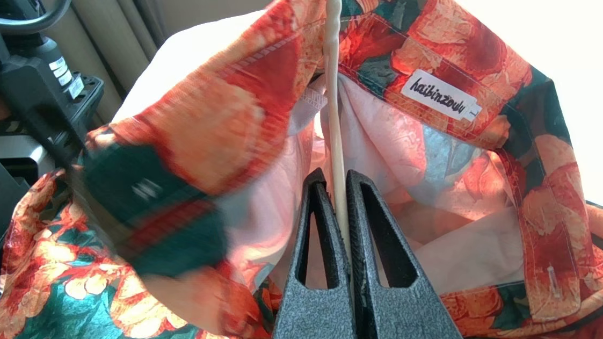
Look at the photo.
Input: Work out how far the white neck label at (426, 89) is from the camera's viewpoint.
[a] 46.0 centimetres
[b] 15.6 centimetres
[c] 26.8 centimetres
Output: b
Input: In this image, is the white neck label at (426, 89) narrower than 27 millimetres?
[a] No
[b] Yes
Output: b
